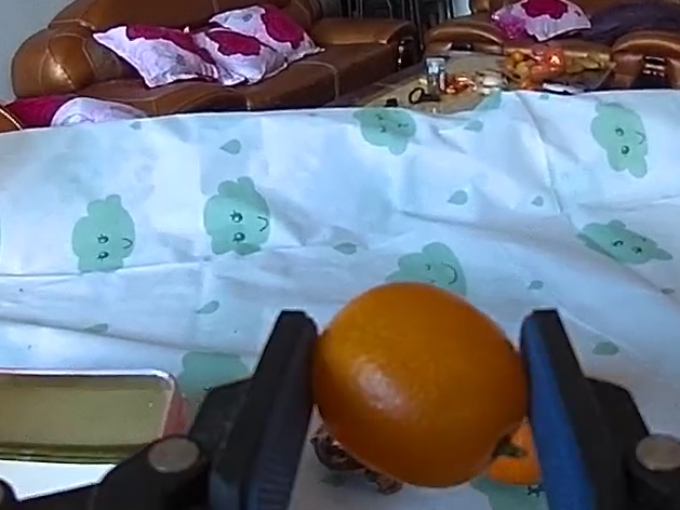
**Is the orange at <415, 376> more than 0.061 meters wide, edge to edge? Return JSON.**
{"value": false}

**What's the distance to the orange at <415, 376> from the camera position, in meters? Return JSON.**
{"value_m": 0.103}

